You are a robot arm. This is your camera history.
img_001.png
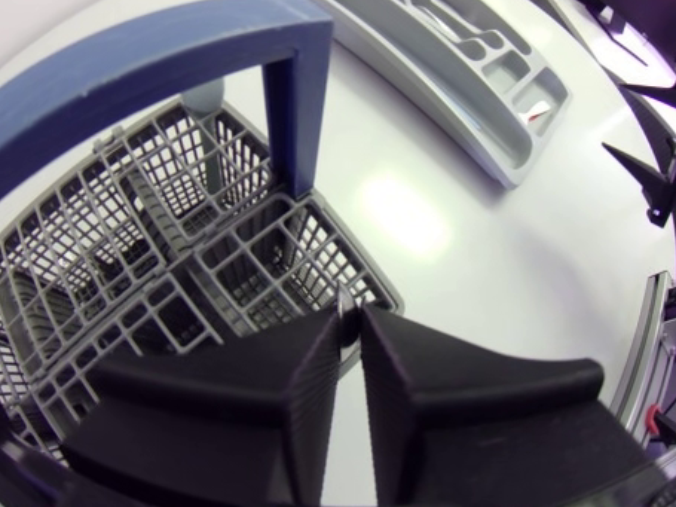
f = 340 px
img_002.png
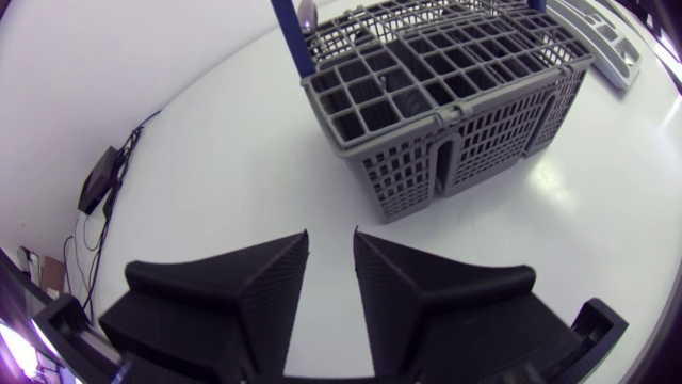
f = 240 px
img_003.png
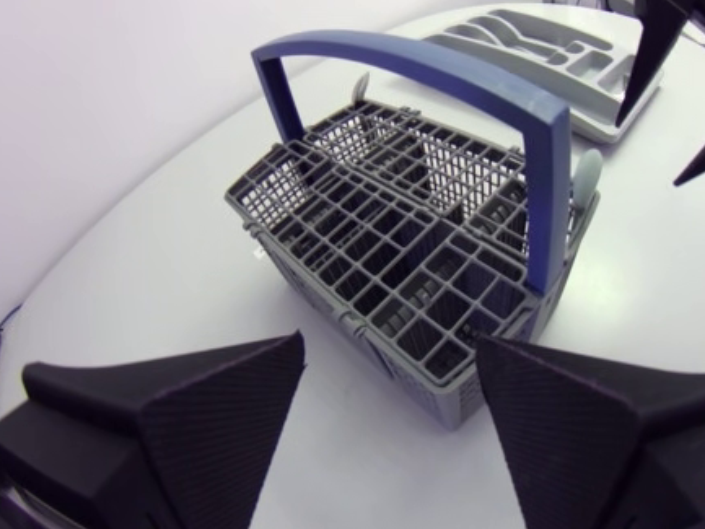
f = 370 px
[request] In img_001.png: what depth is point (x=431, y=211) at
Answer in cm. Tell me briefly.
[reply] It's roughly 29.4 cm from the lens.
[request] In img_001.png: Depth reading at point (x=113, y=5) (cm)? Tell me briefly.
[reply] It's about 29.9 cm away.
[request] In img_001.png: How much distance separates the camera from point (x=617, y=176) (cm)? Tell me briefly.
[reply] Maybe 40.1 cm.
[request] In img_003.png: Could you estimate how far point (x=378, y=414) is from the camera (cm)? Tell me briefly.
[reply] 25.7 cm, roughly.
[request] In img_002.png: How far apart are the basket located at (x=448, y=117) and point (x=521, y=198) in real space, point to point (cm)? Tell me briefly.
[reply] Straight line: 14.7 cm.
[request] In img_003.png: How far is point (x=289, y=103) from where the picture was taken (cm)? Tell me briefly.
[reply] Around 24.6 cm.
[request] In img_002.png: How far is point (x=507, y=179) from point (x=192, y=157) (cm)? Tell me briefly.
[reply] Close to 43.3 cm.
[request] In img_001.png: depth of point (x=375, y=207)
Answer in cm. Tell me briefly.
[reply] 28.3 cm from the camera.
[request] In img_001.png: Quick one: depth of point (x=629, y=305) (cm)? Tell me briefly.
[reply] The depth is 32.3 cm.
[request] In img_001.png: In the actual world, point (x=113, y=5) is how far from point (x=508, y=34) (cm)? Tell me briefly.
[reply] The distance is about 60.0 cm.
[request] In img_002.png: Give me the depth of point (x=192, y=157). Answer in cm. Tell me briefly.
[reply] About 35.5 cm from the camera.
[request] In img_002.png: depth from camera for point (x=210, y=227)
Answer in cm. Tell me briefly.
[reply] It's about 26.9 cm away.
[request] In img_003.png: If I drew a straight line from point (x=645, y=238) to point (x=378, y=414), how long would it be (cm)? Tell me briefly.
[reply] Close to 28.9 cm.
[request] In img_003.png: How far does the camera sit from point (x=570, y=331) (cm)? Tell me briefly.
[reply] Estimated at 24.8 cm.
